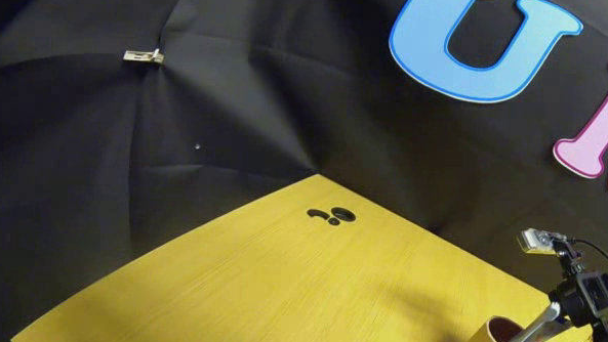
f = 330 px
In three-dimensional space, how far apart are the spot at (273, 306) and the desktop located at (248, 313)? Roughly is fine. Answer in a sentence.
That's roughly 36 mm.
Work out how far the desktop located at (248, 313) is from the camera's viewpoint. Roughly is fine. Tell me briefly.
About 347 mm from the camera.
Say the depth of the spot at (194, 188). Roughly is fine. Answer in a sentence.
The spot at (194, 188) sits about 770 mm away.
Which is nearest the camera out of the spot at (273, 306) and the spot at (314, 189)? Tell me briefly.
the spot at (273, 306)
What is the depth value of the spot at (145, 139)? Roughly is fine. Tell me briefly.
About 710 mm.
Tell me the distance between the camera and the spot at (240, 323). Roughly is fine. Tell me briefly.
Close to 329 mm.
The spot at (181, 258) from the spot at (194, 188), distance? Roughly is fine. Tell me briefly.
Somewhere around 390 mm.
